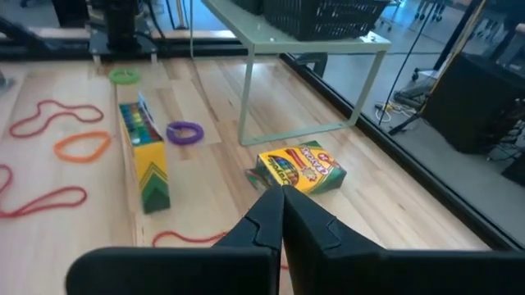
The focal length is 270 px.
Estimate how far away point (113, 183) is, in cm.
31.2
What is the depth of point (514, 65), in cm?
205.6
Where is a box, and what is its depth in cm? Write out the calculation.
Location: (301, 166)
Edges: (251, 182), (336, 162)
Size in the image = sqrt((336 - 251)^2 + (182 - 162)^2) = 87 px
True size ≈ 11.7 cm
Depth = focal length * true size / size in the image = 270 * 11.7 / 87 = 36.3 cm
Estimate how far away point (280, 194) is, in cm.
9.3
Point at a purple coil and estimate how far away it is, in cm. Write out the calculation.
Location: (177, 125)
Edges: (166, 133), (203, 133)
Size in the image = 203 - 166 = 37 px
True size ≈ 5.3 cm
Depth = focal length * true size / size in the image = 270 * 5.3 / 37 = 38.7 cm
